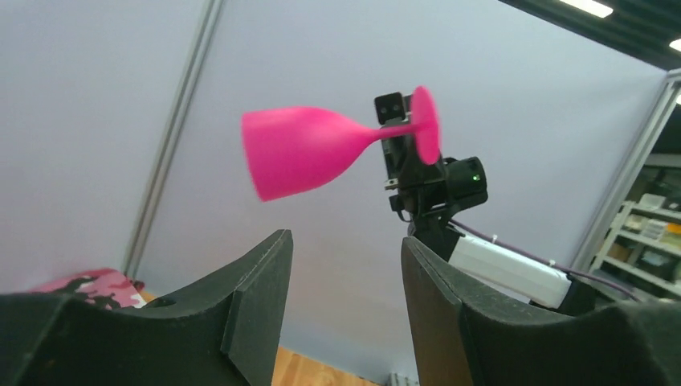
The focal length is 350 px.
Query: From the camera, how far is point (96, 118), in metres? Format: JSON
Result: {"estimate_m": 0.599}
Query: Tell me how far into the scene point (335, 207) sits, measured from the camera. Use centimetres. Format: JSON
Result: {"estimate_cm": 84.6}
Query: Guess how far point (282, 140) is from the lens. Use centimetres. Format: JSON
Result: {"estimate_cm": 24.3}
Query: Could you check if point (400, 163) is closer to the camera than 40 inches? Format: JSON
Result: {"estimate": true}
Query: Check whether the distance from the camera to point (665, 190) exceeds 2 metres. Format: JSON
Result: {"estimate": true}
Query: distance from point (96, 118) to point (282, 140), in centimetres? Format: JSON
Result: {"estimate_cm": 53.9}
